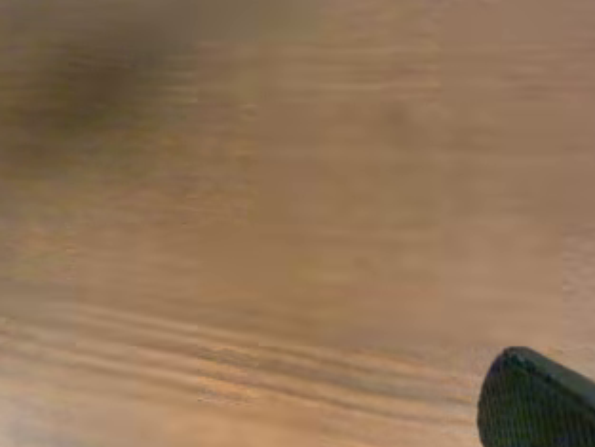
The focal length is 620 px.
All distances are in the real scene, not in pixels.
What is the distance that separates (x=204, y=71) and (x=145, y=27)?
56 mm

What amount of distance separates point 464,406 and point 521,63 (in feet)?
0.606

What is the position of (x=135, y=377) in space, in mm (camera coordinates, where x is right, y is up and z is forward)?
(-95, -90, 354)

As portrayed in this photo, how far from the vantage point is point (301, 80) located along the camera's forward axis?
1.228 ft

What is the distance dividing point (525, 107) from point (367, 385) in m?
0.171

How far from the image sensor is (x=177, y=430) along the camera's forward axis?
346 millimetres

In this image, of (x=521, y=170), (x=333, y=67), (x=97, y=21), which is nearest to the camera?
(x=521, y=170)

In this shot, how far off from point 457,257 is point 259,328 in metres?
0.112

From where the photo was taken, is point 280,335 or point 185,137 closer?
point 280,335

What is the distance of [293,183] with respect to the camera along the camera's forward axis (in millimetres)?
363

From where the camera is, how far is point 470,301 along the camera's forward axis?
1.111 ft

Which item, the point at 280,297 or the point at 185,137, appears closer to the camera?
the point at 280,297

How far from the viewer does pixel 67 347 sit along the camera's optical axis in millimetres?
364

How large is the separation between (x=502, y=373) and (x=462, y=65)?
293mm

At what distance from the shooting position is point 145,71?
0.391 metres

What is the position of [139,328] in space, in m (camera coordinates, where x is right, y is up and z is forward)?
(-0.094, -0.062, 0.359)

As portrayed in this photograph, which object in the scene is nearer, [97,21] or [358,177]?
[358,177]

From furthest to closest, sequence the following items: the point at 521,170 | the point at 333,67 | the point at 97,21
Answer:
the point at 97,21 → the point at 333,67 → the point at 521,170

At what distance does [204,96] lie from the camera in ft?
1.252

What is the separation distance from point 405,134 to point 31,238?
24.1 cm

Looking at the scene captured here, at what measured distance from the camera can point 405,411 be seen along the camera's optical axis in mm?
333

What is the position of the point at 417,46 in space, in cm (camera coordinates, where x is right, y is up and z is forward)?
(6.7, 10.2, 36.8)

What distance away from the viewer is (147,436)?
34.7cm
